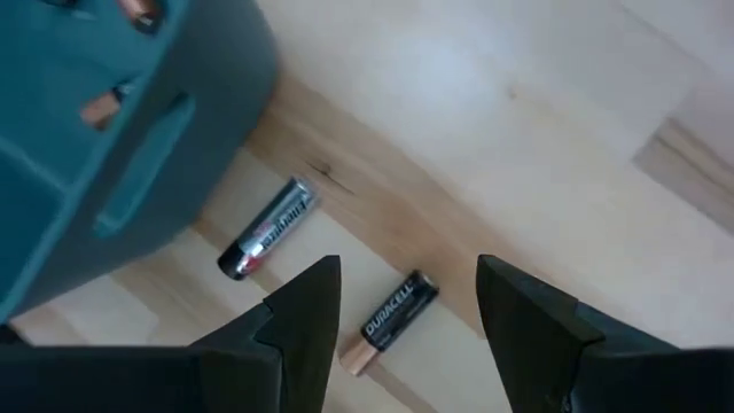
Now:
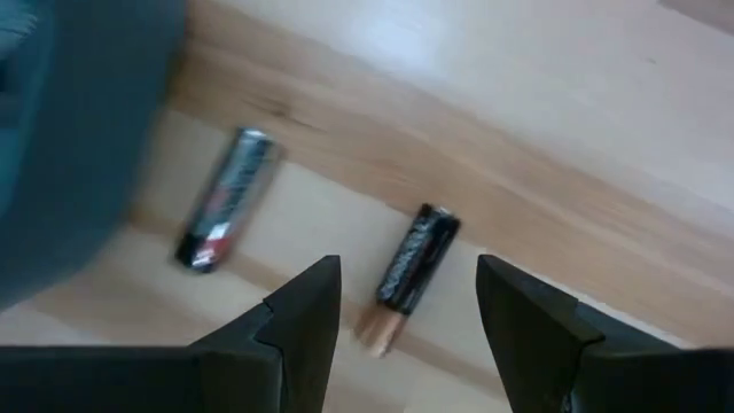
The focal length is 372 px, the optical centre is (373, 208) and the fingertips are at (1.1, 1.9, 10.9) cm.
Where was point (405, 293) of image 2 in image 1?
[382, 335]
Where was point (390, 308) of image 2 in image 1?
[369, 342]
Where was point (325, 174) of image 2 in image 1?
[346, 227]
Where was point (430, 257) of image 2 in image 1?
[409, 313]
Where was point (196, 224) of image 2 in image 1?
[242, 242]
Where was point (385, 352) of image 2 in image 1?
[358, 374]
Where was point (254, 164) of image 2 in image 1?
[298, 207]
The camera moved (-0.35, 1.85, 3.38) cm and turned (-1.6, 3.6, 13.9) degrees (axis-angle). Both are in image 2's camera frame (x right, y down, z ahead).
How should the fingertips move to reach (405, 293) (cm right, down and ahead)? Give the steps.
Match in image 1: (382, 335)
Lens distortion: small
Without the rotation = (382, 335) rotated by (1.6, -3.6, -13.9) degrees = (388, 320)
Disparity in y = 320 - 293 = 27 px
Pixels from centre = 320 - 208 = 112 px
Depth = (focal length * move down - pixels from centre * move ahead) / disparity = (372 * 1.85 - 112 * 3.38) / 27 = (688.2 - 378.56) / 27 = 309.64 / 27 = 11.5 cm
Right of the camera = (x - centre x) * depth / focal length = (405 - 373) * 11.5 / 372 = 1.0 cm
Down from the camera = (y - centre y) * depth / focal length = (293 - 208) * 11.5 / 372 = 2.6 cm
Offset = (right, down, depth) - fingertips = (1.0, 2.6, 11.5) - (1.1, 1.9, 10.9) = (-0.1, 0.7, 0.6) cm
Between the fingers? yes
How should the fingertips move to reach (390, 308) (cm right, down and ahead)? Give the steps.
Match in image 1: (369, 342)
Lens distortion: small
Without the rotation = (369, 342) rotated by (1.6, -3.6, -13.9) degrees = (377, 330)
Disparity in y = 330 - 308 = 22 px
Pixels from centre = 330 - 208 = 122 px
Depth = (focal length * move down - pixels from centre * move ahead) / disparity = (372 * 1.85 - 122 * 3.38) / 22 = (688.2 - 412.36) / 22 = 275.84 / 22 = 12.5 cm
Right of the camera = (x - centre x) * depth / focal length = (390 - 373) * 12.5 / 372 = 0.6 cm
Down from the camera = (y - centre y) * depth / focal length = (308 - 208) * 12.5 / 372 = 3.4 cm
Offset = (right, down, depth) - fingertips = (0.6, 3.4, 12.5) - (1.1, 1.9, 10.9) = (-0.5, 1.5, 1.6) cm
Between the fingers? no
